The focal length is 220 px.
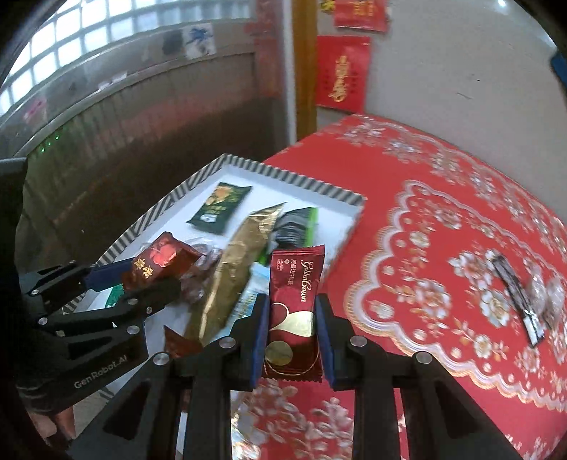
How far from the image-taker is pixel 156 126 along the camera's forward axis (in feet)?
1.206

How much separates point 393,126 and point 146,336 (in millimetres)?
670

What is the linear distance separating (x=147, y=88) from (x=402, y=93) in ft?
2.077

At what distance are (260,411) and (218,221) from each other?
0.686ft

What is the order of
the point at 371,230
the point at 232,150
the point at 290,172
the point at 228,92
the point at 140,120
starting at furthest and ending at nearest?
the point at 232,150, the point at 228,92, the point at 140,120, the point at 290,172, the point at 371,230

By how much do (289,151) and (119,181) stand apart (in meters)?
0.348

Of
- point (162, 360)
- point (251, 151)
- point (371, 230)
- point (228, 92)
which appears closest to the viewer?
point (162, 360)

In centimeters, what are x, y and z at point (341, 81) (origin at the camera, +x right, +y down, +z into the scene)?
(17.3, -46.3, 55.6)

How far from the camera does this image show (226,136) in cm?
53.5

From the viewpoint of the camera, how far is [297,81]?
57.6 centimetres

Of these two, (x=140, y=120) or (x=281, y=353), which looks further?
(x=140, y=120)

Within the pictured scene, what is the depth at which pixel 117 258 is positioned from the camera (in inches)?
8.69

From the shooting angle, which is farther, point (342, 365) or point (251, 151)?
point (251, 151)

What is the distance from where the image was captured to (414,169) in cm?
35.1

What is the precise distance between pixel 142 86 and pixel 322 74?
0.537 m

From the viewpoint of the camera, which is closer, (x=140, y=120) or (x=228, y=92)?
(x=140, y=120)

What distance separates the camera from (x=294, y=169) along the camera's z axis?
0.349m

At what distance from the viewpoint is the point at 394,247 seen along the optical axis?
0.233 meters

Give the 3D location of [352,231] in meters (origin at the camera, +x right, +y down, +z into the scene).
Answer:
(0.074, 0.001, 0.230)

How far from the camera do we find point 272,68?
52.3 cm

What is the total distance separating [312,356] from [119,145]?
18.19 inches

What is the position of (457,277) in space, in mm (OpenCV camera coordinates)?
(204, 52, 197)

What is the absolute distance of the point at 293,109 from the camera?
643mm
